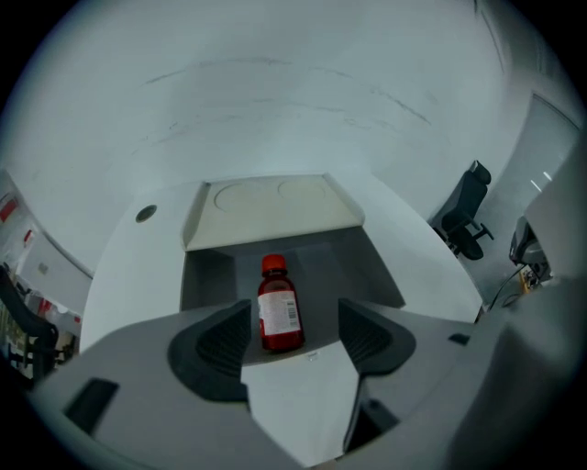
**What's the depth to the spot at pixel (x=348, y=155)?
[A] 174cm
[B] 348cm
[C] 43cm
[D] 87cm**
C

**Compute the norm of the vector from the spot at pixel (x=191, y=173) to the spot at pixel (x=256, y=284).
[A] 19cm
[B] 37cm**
B

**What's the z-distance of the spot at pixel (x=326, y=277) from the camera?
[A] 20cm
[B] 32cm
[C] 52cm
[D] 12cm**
A

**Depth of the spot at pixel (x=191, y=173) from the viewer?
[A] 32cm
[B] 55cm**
A

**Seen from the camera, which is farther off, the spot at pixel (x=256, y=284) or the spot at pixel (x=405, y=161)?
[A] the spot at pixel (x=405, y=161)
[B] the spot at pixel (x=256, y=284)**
A

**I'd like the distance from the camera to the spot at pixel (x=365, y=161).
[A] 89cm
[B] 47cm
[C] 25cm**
B

